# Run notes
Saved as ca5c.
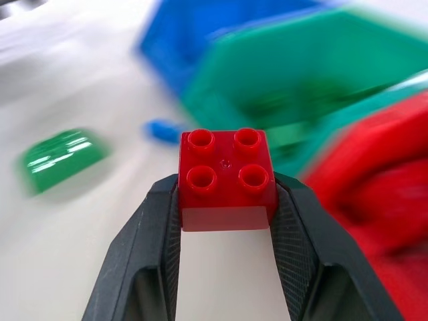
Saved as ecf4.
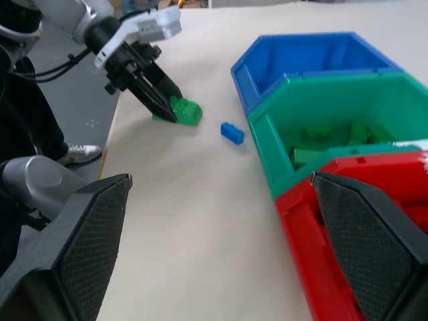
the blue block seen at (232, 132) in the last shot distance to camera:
318 mm.
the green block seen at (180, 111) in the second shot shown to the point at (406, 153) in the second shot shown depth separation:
143 mm.
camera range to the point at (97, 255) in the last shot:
71 mm.
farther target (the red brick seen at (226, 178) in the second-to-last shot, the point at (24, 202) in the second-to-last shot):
The point at (24, 202) in the second-to-last shot.
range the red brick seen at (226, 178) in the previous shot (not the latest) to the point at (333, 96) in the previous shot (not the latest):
191 mm.
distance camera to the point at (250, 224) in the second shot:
247 mm.
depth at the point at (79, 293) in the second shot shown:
61 mm.
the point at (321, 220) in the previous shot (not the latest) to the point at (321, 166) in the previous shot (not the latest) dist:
71 mm.
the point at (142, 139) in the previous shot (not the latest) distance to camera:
244 mm.
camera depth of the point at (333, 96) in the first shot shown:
234 mm.
